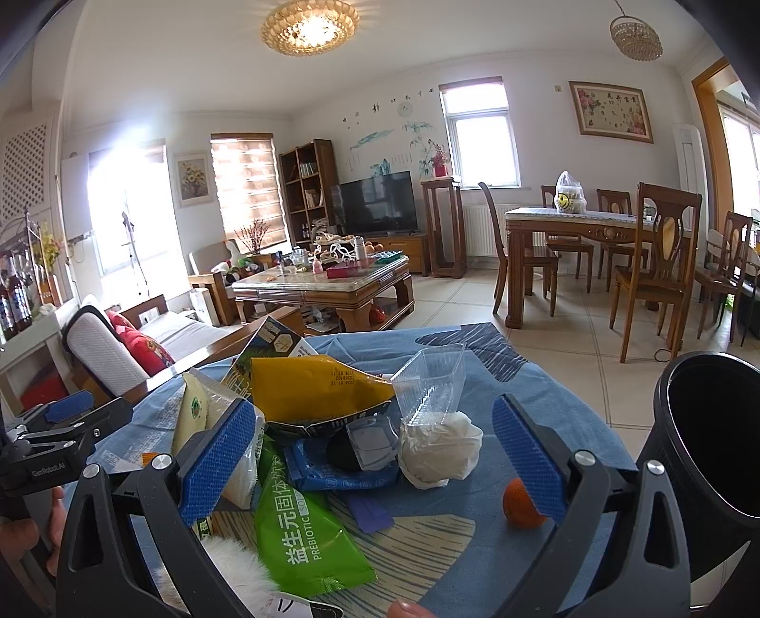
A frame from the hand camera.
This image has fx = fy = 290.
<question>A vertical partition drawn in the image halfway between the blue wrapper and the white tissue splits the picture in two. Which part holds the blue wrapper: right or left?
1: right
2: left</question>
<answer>2</answer>
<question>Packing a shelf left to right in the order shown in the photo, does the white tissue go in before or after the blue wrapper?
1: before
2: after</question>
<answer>2</answer>
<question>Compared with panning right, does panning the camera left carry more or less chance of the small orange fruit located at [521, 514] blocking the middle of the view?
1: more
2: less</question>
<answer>2</answer>
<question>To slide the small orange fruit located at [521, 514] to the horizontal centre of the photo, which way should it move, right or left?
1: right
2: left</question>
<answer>2</answer>
